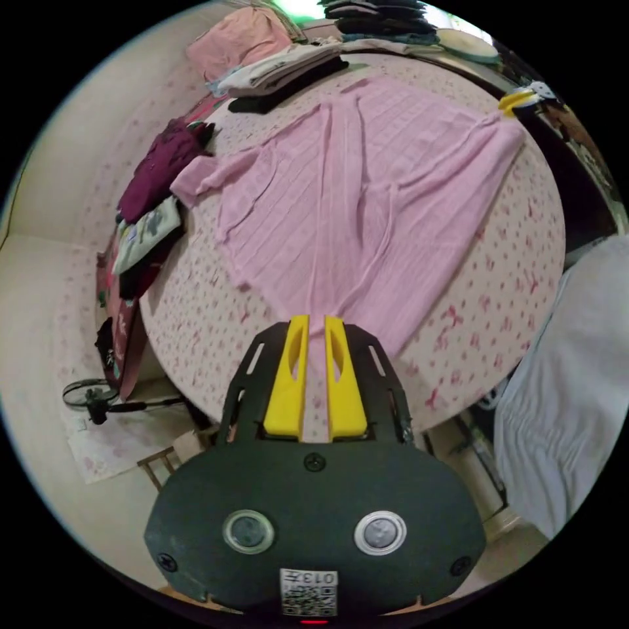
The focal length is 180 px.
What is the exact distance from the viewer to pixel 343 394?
0.241ft

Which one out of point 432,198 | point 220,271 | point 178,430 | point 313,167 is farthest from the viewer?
point 178,430

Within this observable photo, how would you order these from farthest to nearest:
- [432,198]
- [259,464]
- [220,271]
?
1. [220,271]
2. [432,198]
3. [259,464]

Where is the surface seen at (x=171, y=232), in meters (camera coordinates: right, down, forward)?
(-0.326, -0.193, 0.308)

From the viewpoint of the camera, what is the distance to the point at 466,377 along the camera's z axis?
166 millimetres

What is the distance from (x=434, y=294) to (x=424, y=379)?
0.097 metres

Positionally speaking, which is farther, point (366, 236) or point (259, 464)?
point (366, 236)

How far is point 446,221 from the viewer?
6.81 inches

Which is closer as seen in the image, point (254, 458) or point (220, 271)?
point (254, 458)

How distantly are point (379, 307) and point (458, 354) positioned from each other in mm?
110

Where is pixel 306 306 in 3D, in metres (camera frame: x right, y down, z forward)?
(-0.014, -0.016, 0.236)

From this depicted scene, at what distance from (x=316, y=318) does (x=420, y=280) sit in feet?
0.439

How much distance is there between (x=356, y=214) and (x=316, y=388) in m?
0.228

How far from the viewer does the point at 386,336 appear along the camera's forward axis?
7.92 inches

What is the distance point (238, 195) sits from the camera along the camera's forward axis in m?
0.290

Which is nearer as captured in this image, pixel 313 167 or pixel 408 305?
pixel 408 305

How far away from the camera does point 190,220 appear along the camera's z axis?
0.346 metres

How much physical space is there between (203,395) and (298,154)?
1.590 feet

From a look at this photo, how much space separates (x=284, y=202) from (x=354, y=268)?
0.155 m

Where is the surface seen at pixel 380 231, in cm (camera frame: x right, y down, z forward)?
(7.5, -10.4, 19.9)

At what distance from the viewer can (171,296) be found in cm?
36.1

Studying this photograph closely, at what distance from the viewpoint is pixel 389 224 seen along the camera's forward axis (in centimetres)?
19.4

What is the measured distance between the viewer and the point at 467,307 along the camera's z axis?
0.548 feet
